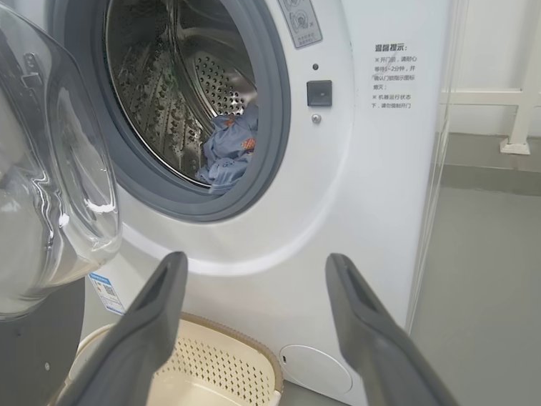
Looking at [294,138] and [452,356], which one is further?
[452,356]

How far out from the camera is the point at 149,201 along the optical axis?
1.558 feet

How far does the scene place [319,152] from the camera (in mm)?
329

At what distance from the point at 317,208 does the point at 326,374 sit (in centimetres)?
25.3

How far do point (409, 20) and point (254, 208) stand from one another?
0.238 m

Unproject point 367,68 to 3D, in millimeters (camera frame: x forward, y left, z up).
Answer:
(260, -69, 98)

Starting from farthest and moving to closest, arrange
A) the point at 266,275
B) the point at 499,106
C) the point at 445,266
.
the point at 499,106
the point at 445,266
the point at 266,275

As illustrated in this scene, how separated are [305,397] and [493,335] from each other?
324 mm

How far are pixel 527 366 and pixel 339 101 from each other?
1.683ft

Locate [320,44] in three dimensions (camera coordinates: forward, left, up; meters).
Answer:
(0.281, -0.038, 0.126)

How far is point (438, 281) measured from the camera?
2.276ft

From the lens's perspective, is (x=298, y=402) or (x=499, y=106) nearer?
(x=298, y=402)

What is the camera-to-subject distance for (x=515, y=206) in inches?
34.29

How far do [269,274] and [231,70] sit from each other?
421 mm

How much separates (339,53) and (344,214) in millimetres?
140

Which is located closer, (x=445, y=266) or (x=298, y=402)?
(x=298, y=402)

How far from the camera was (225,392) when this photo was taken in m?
0.525

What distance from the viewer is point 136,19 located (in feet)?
1.638

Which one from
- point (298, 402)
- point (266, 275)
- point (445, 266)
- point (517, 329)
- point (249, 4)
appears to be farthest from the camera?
point (445, 266)

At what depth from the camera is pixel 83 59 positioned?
0.422 m

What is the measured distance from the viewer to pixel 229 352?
0.489 metres

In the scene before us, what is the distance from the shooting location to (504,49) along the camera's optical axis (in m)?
0.870

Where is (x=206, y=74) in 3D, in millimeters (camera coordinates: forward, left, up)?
(668, 128, 248)
